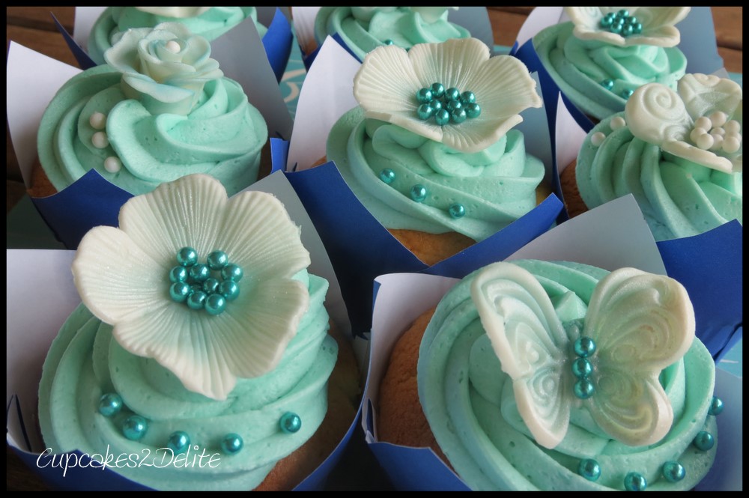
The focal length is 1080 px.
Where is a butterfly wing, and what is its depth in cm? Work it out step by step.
Position in the image: (526, 347)
Opposite edges: (498, 263), (559, 441)
Apparent span = sqrt((559 - 498)^2 + (441 - 263)^2) = 188 px
Actual span ≈ 3.9 cm
Depth = focal length * actual span / apparent span = 1080 * 3.9 / 188 = 22.4 cm
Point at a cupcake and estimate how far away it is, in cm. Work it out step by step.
Position in the image: (556, 380)
Opposite edges: (389, 371), (712, 392)
Apparent span = sqrt((712 - 389)^2 + (392 - 371)^2) = 324 px
Actual span ≈ 7.0 cm
Depth = focal length * actual span / apparent span = 1080 * 7.0 / 324 = 23.3 cm
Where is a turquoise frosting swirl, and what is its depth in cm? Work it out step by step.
Position in the image: (183, 408)
Opposite edges: (39, 408), (326, 401)
Apparent span = sqrt((326 - 39)^2 + (408 - 401)^2) = 287 px
Actual span ≈ 6.3 cm
Depth = focal length * actual span / apparent span = 1080 * 6.3 / 287 = 23.7 cm
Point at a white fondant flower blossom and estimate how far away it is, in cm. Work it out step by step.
Position in the image: (176, 325)
Opposite edges: (82, 244), (302, 314)
Apparent span = sqrt((302 - 82)^2 + (314 - 244)^2) = 231 px
Actual span ≈ 4.8 cm
Depth = focal length * actual span / apparent span = 1080 * 4.8 / 231 = 22.4 cm
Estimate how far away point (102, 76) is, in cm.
31.4
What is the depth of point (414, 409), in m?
0.250
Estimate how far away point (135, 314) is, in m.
0.219
